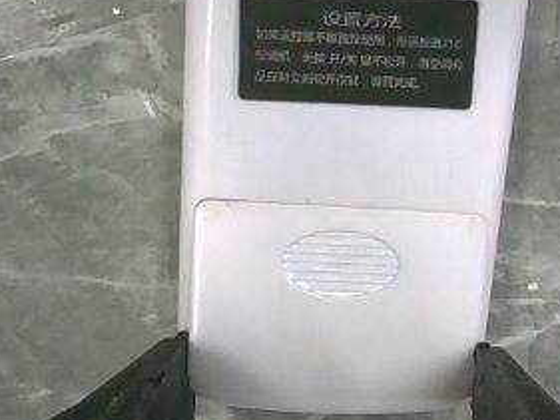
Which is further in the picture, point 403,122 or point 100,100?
point 100,100

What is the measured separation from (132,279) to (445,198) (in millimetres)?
62

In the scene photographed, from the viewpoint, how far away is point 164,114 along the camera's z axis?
0.16 metres

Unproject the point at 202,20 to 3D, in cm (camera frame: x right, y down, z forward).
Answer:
(-1.2, -2.9, 13.6)

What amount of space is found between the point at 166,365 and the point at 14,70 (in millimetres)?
61

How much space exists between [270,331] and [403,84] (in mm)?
46

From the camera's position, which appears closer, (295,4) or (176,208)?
(295,4)

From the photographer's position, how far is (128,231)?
16.4cm

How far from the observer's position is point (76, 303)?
0.17 meters

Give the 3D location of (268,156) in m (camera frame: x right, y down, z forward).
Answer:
(-0.002, -0.008, 0.140)

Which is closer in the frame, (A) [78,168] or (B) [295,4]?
(B) [295,4]

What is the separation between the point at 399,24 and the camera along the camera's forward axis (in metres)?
0.13

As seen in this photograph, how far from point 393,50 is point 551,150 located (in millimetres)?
41

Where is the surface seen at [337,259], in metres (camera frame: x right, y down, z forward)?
(0.010, 0.008, 0.144)

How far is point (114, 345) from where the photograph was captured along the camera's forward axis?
169 mm

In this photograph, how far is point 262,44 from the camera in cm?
13.6

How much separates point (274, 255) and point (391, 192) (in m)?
0.02

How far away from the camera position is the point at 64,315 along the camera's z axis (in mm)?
168

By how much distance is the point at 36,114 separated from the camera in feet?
0.52

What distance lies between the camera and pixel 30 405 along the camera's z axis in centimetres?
17.3
